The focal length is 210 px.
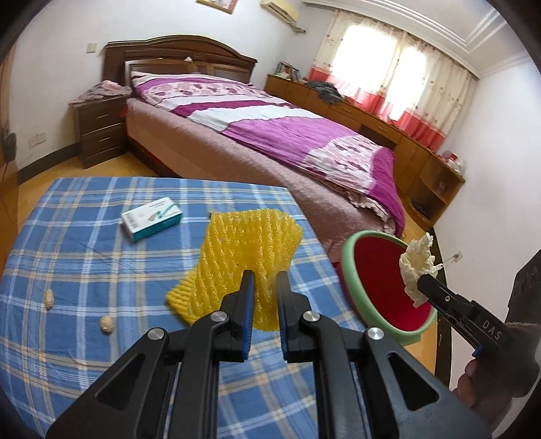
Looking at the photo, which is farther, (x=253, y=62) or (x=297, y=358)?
(x=253, y=62)

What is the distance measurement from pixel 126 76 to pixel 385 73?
3.26m

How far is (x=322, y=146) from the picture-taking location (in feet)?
3.38

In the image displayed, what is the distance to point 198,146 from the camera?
2.993 feet

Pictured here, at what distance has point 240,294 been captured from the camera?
9.3 cm

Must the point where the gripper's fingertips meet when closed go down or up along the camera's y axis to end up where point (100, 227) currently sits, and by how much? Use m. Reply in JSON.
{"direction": "up", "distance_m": 0.028}

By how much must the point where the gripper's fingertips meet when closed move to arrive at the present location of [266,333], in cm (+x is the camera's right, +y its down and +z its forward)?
(-0.1, 9.7, 9.3)

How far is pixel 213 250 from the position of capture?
0.13 meters

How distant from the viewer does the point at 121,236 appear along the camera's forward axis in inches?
9.97

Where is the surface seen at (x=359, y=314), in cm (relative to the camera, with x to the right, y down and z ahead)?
(14.1, 14.1, 27.8)

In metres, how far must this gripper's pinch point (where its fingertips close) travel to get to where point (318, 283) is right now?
0.20

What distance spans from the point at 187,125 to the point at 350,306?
1083 millimetres

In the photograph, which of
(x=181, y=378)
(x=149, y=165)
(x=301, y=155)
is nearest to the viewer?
(x=181, y=378)

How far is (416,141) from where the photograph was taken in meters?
2.12

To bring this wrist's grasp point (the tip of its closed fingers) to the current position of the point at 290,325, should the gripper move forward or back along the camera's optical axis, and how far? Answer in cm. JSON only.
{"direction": "back", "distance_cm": 5.7}

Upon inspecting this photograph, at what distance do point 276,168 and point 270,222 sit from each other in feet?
2.35

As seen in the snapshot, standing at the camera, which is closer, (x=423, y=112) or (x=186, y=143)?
(x=186, y=143)

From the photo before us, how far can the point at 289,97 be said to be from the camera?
9.311 ft

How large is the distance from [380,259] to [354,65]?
3.37m

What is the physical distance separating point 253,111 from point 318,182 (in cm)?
86.5

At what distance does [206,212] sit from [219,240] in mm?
231

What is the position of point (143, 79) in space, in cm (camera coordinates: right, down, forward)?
(-102.1, -118.7, 116.7)

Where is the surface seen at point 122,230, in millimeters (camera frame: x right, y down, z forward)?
(-222, 11, 261)

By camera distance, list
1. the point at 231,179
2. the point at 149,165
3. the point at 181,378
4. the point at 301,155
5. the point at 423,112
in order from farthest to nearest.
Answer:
the point at 423,112
the point at 149,165
the point at 231,179
the point at 301,155
the point at 181,378

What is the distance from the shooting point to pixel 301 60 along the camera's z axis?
2.72 meters

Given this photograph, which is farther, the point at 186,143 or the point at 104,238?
the point at 186,143
